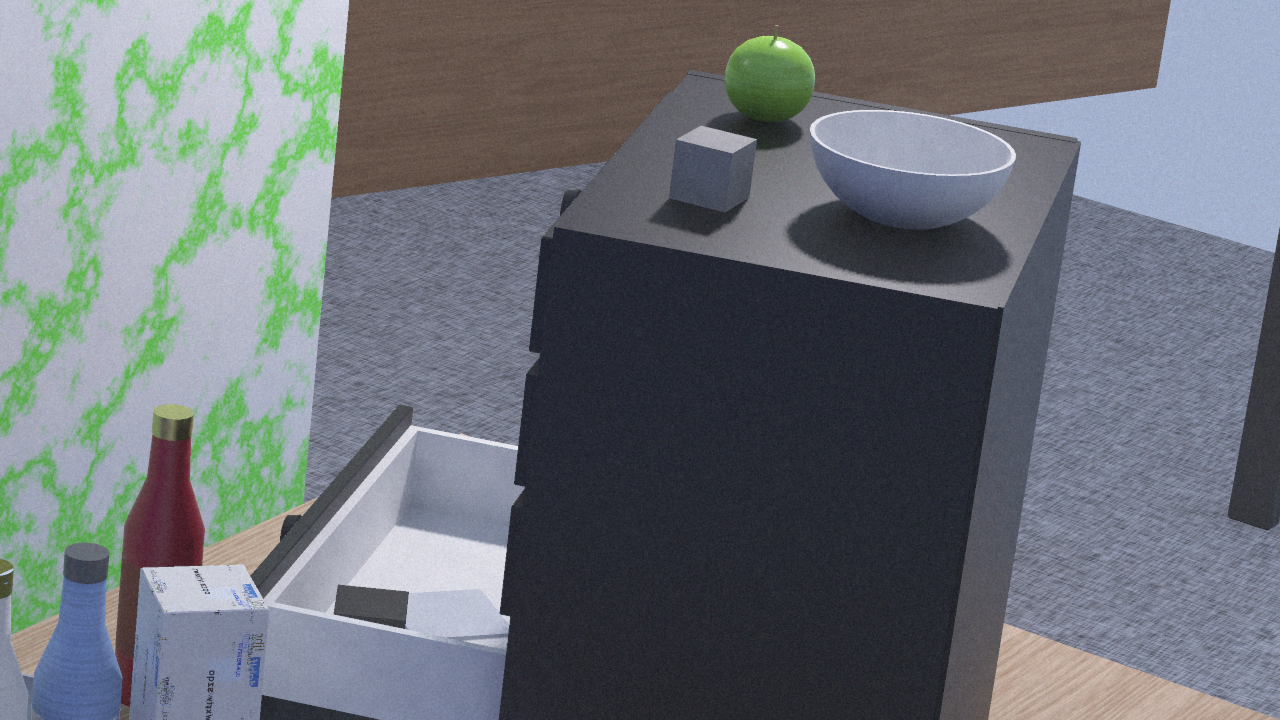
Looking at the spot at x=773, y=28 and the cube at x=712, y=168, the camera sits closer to the cube at x=712, y=168.
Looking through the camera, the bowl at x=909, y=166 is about 2.7 m away.
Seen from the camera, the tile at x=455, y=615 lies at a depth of 2.9 m.
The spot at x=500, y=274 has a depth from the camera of 6.6 m.
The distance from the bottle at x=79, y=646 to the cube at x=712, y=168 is 0.5 m.
